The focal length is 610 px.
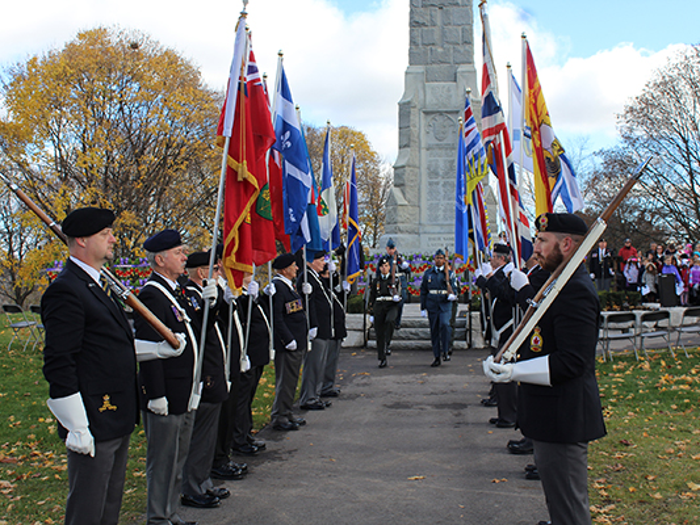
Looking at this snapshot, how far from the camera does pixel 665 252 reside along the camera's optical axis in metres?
19.6

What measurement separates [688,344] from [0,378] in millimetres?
14138

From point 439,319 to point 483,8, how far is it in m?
6.19

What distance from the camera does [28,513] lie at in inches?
190

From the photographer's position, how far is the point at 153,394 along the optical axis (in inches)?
161

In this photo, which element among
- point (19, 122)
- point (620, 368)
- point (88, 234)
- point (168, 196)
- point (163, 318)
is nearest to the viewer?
point (88, 234)

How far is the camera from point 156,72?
2252cm

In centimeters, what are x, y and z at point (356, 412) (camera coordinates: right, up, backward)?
(9, -206, -841)

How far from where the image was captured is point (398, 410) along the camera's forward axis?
8461mm

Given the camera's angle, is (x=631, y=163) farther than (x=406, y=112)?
Yes

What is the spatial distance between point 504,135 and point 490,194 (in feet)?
45.9

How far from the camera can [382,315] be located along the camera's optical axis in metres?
12.4

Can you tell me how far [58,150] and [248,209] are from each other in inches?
708

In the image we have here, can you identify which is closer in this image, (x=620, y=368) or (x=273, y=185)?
(x=273, y=185)

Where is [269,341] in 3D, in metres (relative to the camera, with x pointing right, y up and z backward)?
(-0.91, -0.90, -6.96)

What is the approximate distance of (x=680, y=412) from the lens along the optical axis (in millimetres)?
7685

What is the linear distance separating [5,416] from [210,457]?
16.4 ft

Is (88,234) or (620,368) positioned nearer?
(88,234)

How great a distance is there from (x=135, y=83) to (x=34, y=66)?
3605mm

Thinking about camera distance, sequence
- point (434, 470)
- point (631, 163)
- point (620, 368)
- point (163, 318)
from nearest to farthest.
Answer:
point (163, 318) < point (434, 470) < point (620, 368) < point (631, 163)

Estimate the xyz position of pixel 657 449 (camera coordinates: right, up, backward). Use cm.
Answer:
(308, -188, -612)

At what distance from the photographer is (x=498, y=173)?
26.7ft

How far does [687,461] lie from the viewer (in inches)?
226
